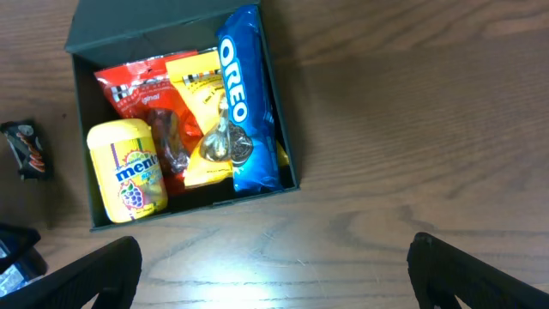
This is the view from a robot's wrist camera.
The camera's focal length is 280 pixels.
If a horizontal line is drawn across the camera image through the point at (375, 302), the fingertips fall above it.
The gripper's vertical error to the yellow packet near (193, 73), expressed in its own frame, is 2.4 cm up.
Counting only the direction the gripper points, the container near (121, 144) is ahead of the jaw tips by 15.4 cm.
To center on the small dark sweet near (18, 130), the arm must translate left.
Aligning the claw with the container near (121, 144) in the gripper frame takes 13.4 cm left and 2.4 cm down.
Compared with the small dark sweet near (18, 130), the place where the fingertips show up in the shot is lower.
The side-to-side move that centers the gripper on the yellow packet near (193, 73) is 8.8 cm left.
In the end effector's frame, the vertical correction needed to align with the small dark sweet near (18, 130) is 4.2 cm down.
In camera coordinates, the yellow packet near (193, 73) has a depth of 30.6 cm.
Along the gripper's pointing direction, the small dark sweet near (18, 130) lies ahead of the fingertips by 24.1 cm.
